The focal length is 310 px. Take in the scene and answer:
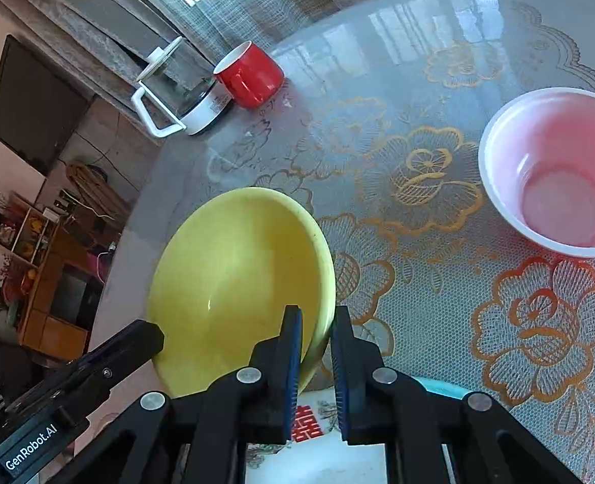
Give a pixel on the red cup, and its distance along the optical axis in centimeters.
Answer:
(256, 79), 41.8 centimeters

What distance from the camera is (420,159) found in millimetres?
237

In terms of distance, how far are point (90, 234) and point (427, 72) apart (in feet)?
7.655

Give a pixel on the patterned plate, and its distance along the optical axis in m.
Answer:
(322, 476), 0.144 m

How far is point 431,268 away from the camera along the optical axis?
0.634 ft

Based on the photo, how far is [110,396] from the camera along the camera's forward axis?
35.7 centimetres

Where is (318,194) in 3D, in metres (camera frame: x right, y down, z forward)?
(0.019, -0.045, 0.290)

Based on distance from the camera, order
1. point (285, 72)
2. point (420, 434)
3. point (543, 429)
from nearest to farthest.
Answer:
point (420, 434), point (543, 429), point (285, 72)

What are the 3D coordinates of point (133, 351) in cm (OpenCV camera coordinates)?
(-8.6, 5.7, 14.0)

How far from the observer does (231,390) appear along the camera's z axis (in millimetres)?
74

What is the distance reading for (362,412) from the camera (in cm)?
6.9

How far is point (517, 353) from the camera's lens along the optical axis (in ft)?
0.445

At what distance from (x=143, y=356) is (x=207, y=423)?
0.347 ft

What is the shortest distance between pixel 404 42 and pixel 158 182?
505 millimetres

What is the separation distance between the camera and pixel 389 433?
0.208ft

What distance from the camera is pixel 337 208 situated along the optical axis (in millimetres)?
266

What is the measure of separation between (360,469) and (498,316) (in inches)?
4.64

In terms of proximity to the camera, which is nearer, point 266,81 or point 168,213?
point 266,81

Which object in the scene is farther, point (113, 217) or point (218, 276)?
point (113, 217)

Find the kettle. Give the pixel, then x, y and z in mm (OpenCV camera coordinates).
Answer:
(180, 90), at (-220, -275, 498)
